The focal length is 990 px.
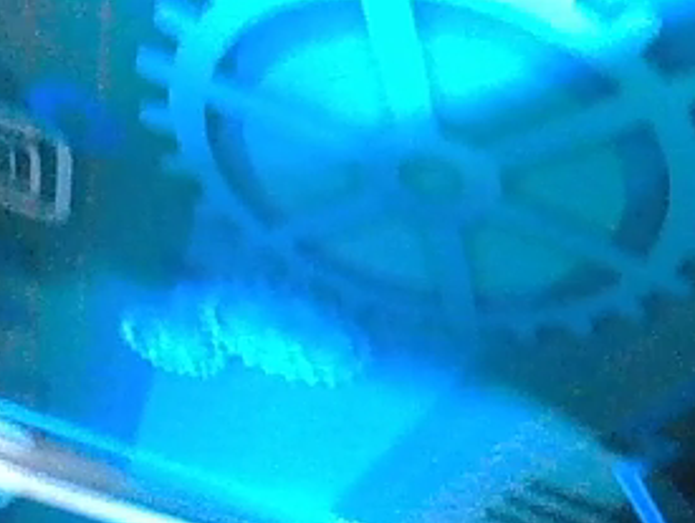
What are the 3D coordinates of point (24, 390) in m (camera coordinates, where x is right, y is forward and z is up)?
(-0.277, 0.860, -0.112)

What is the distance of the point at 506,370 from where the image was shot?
61.3 cm

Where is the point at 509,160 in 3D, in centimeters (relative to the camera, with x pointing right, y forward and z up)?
(7.4, 45.3, 4.5)

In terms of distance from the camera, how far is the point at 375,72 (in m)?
0.432

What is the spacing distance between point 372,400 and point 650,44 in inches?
14.98

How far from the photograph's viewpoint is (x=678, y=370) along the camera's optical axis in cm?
55.7

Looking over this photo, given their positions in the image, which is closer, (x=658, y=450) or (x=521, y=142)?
(x=521, y=142)

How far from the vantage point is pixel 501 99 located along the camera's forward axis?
42.5 centimetres

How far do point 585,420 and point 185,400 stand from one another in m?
0.320

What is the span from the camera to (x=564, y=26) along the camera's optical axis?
1.255 feet

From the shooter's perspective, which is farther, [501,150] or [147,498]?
[147,498]

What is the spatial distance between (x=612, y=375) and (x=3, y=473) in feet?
2.026

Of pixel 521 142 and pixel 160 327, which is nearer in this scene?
pixel 521 142

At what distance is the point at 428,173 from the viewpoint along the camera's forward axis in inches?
18.81

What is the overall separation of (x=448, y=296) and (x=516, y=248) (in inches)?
2.63

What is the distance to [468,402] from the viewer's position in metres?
0.663

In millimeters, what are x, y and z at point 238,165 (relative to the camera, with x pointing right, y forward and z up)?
(-54, 514, 47)

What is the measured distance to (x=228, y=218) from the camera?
55.6 cm

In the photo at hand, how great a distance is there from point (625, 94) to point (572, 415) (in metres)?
0.293

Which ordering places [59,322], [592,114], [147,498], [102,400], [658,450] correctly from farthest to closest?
[147,498] → [102,400] → [59,322] → [658,450] → [592,114]

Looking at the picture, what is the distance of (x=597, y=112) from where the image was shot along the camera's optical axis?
1.359 feet

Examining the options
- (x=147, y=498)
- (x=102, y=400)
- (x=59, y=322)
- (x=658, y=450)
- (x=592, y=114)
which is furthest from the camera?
(x=147, y=498)

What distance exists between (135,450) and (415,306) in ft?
1.435
